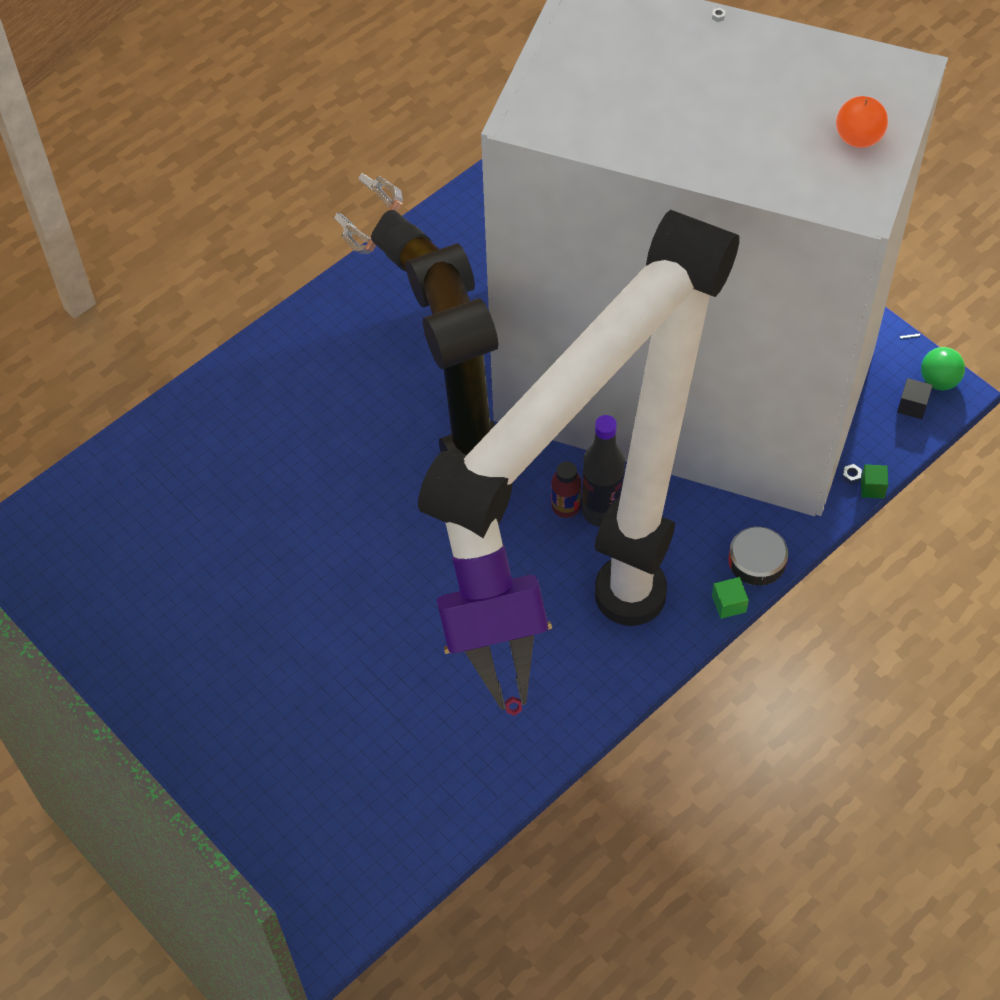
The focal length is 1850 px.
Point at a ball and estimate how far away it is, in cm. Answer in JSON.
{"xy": [943, 368], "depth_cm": 283.7}
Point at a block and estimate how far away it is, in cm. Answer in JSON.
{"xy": [874, 481], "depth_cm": 275.8}
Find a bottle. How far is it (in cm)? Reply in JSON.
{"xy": [566, 490], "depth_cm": 272.0}
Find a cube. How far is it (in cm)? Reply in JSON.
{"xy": [914, 398], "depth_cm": 283.3}
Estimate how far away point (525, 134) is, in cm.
232.9
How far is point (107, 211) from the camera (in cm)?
433.1
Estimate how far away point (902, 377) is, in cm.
290.3
